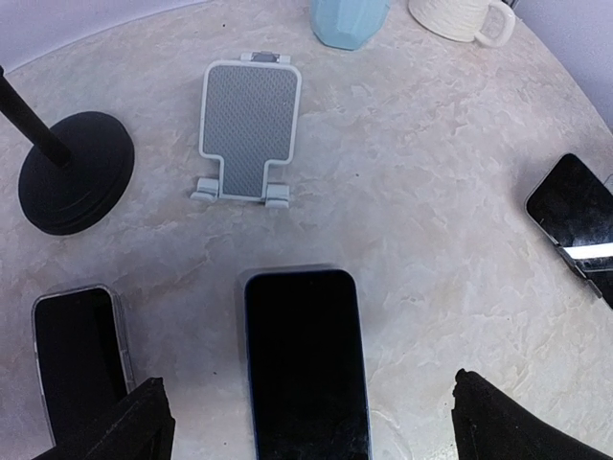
Compute the lateral displacement of the black round-based stand at 78,168 from the center of the fingertips. 17.7 centimeters left to line up with the black round-based stand at 78,168.
How far does the TCP still need to travel forward to reach the level of the phone at 309,402? Around 6.0 centimeters forward.
As seen by the hand camera, should the hand move up or down to line up on the black round-based stand at 78,168? The answer is up.
Along the gripper's own up/down axis, how far is the phone at 309,402 from the gripper's pointing line? Around 8.9 centimeters down, I think.
